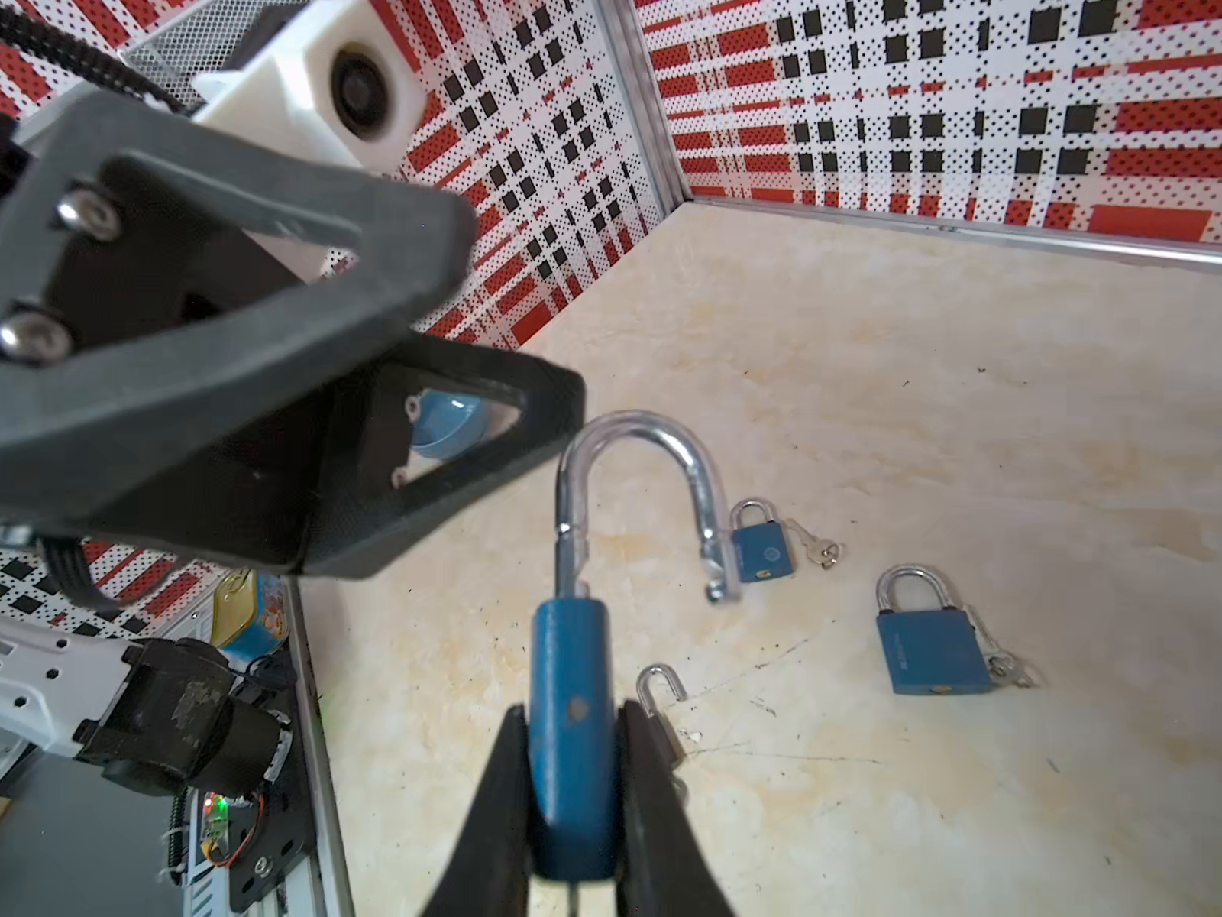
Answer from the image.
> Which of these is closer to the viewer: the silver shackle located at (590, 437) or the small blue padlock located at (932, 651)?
Closer: the silver shackle
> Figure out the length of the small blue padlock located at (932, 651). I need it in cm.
Somewhere around 7.2cm.
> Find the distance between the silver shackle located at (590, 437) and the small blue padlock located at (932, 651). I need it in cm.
28.3cm
